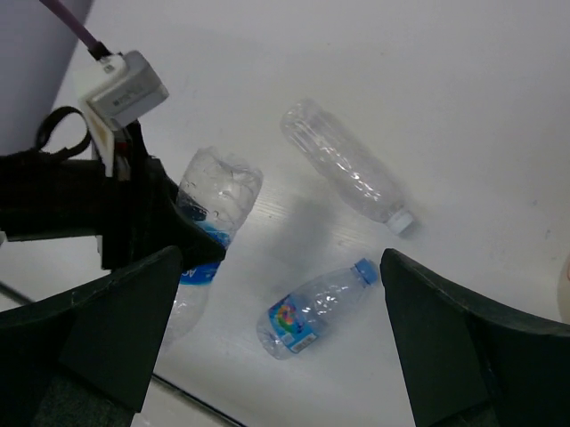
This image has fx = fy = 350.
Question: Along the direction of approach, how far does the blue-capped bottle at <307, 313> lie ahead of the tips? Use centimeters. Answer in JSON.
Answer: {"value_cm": 9.2}

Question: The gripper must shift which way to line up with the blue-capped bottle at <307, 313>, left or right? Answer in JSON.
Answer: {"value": "right"}

